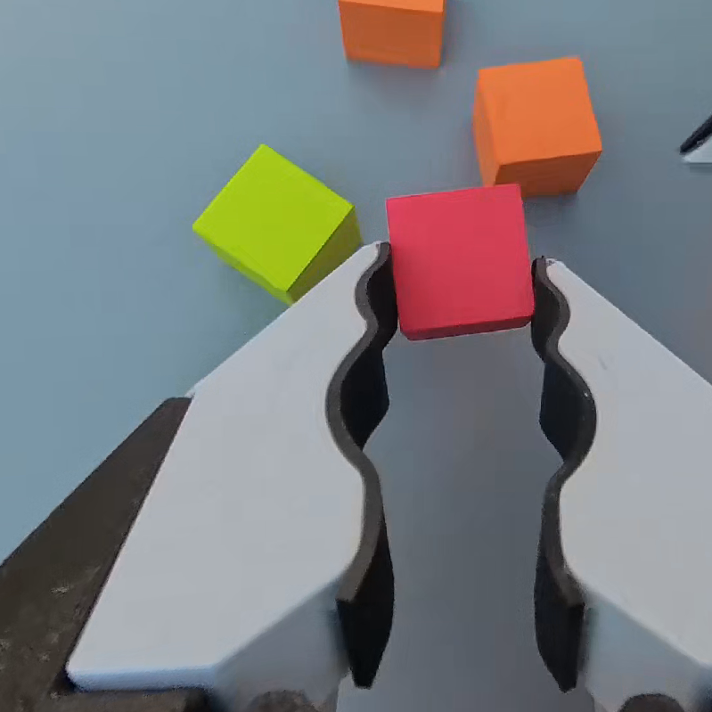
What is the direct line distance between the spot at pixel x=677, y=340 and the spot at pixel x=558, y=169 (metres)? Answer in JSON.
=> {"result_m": 0.055}
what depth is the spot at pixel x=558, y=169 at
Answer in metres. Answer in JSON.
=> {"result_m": 0.170}
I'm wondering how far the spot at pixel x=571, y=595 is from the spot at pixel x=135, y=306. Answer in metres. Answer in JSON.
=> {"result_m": 0.147}
